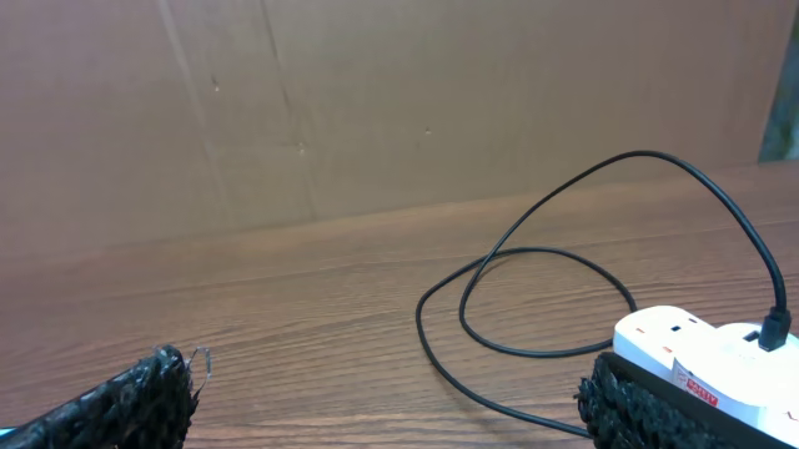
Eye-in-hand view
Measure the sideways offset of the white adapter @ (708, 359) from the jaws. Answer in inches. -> right by 7.4 in
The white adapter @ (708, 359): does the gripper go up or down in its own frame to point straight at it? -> down
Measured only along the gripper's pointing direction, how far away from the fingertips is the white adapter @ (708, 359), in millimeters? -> 116 mm
